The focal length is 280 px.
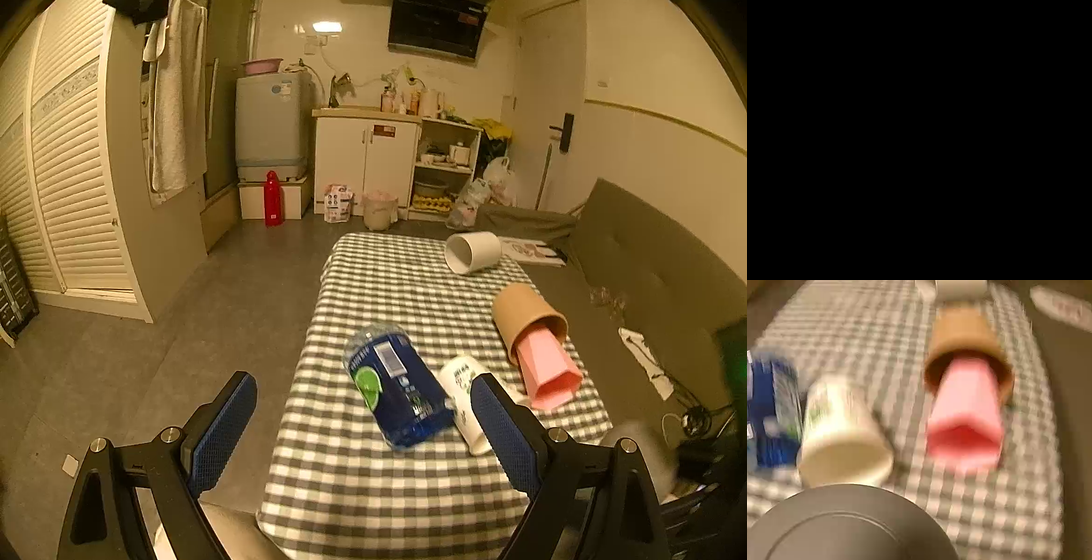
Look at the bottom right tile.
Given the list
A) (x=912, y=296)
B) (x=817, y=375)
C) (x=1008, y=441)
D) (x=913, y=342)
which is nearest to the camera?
(x=1008, y=441)

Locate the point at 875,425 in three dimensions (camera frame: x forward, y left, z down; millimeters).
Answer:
(214, 34, 4)

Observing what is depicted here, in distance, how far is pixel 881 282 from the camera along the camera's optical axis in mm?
472

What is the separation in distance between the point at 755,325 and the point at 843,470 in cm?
140.9

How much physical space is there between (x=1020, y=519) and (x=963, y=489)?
0.195ft

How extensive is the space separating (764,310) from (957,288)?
4.483ft

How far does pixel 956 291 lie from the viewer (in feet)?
1.338

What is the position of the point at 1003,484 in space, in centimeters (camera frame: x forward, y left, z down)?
(24.4, -7.9, 5.5)

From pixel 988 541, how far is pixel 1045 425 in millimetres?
152

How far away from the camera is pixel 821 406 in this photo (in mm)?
207

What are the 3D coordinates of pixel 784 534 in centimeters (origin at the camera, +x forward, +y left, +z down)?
(6.8, 3.8, 3.2)

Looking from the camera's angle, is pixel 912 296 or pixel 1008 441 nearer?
pixel 1008 441

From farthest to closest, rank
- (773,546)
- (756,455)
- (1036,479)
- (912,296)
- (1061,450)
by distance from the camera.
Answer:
1. (1061,450)
2. (912,296)
3. (1036,479)
4. (756,455)
5. (773,546)

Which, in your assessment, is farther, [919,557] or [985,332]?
[985,332]

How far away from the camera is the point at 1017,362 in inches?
14.10

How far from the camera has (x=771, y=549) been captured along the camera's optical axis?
6.4 centimetres

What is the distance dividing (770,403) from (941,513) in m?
0.167

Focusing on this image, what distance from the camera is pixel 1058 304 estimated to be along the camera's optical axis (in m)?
0.951

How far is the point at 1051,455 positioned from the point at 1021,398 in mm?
77

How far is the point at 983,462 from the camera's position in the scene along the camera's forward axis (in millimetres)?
241

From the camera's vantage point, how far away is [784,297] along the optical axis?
1.431 m

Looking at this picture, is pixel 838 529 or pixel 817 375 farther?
pixel 817 375

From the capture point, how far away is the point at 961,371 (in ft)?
0.832
